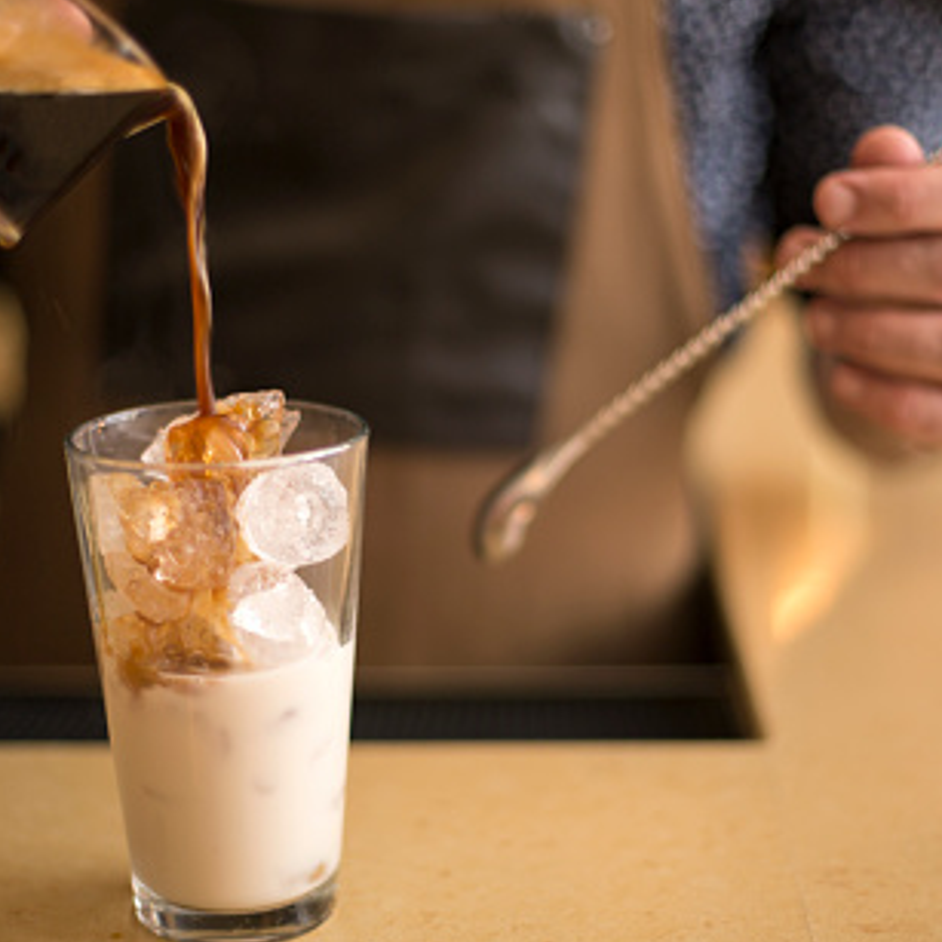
Prompt: Tell me the actual length of the glass of iced coffee at (x=228, y=652). Measure in m. Answer in JSON.
Response: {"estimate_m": 0.148}

Prompt: Tell me the distance from the viewpoint to the glass of iced coffee at (x=228, y=652). Measure in m. Answer in JSON.
Response: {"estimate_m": 0.656}

